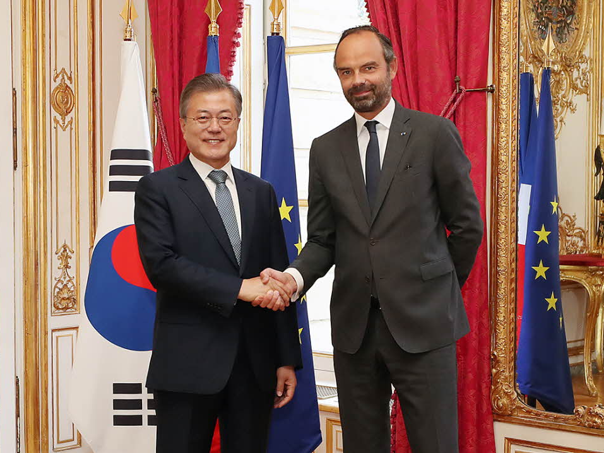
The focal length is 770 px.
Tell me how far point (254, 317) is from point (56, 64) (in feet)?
6.06

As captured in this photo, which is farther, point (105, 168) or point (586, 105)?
point (105, 168)

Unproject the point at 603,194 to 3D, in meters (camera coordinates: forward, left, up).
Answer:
(2.60, -1.02, 0.11)

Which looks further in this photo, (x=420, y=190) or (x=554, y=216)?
(x=554, y=216)

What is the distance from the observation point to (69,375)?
11.4 ft

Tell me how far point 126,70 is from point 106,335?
1078 mm

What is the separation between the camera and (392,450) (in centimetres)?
280

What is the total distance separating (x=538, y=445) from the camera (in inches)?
104

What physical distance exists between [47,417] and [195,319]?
1633 mm

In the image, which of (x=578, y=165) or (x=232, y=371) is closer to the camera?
(x=232, y=371)

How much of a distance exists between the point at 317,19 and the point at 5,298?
1892 mm

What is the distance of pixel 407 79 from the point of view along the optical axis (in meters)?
2.76

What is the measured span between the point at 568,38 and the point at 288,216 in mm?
1192

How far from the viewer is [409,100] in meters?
2.77

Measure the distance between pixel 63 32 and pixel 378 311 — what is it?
2169 millimetres

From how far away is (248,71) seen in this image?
379cm

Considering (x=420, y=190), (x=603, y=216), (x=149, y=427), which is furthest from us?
(x=149, y=427)

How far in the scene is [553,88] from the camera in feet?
8.79

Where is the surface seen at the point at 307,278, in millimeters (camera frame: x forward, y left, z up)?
(2270, -17, -154)

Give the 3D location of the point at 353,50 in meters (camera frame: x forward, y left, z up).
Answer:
(2.09, -0.14, 0.48)

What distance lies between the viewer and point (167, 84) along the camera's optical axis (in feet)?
11.7

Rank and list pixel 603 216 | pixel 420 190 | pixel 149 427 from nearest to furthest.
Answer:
pixel 420 190 → pixel 603 216 → pixel 149 427

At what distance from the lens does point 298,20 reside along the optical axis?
369 centimetres
